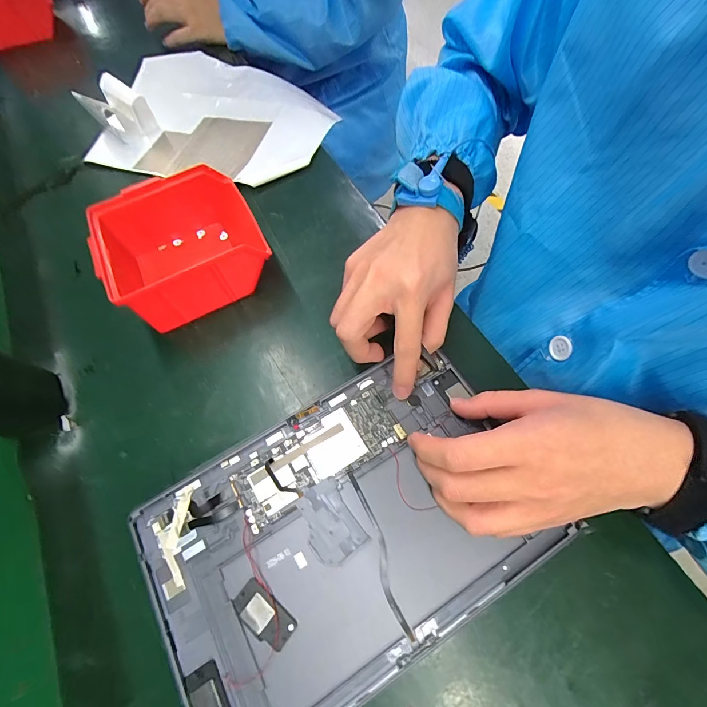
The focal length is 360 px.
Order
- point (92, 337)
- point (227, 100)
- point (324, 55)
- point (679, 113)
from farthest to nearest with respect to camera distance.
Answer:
point (324, 55) > point (227, 100) > point (92, 337) > point (679, 113)

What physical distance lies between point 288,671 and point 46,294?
0.407m

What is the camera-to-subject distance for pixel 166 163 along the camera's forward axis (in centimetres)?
44.0

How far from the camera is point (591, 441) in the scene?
0.638 ft

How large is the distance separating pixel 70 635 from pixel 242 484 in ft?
0.490

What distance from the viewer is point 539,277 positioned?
30.9 cm

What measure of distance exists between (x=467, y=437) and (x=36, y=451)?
330 mm

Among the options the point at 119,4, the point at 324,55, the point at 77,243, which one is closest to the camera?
the point at 77,243

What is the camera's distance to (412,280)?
0.237 meters

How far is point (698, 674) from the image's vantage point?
219mm

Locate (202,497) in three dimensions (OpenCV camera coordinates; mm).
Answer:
(-106, 101, 250)

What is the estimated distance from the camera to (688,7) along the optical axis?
0.176m

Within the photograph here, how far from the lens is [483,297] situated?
35.4cm

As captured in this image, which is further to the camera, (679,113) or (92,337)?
(92,337)

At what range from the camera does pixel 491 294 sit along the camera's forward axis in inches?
13.59

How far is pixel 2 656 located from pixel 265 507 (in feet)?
0.720

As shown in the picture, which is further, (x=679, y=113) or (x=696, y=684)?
(x=696, y=684)

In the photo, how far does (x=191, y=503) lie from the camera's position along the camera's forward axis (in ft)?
0.818

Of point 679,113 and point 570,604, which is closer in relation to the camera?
point 679,113

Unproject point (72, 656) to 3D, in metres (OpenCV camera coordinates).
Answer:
(-0.186, 0.201, 0.236)

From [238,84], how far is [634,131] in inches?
20.34

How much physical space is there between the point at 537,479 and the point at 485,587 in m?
0.083

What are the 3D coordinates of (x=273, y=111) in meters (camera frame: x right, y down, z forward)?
(-0.107, -0.324, 0.475)
